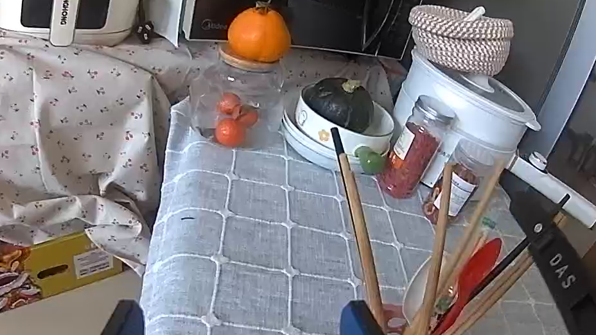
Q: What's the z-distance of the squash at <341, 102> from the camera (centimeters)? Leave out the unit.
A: 51.7
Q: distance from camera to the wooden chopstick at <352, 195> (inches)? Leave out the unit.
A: 7.7
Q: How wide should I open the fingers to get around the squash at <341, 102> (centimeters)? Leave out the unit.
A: 10.1
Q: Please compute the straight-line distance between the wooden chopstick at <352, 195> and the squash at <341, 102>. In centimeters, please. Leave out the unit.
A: 36.1
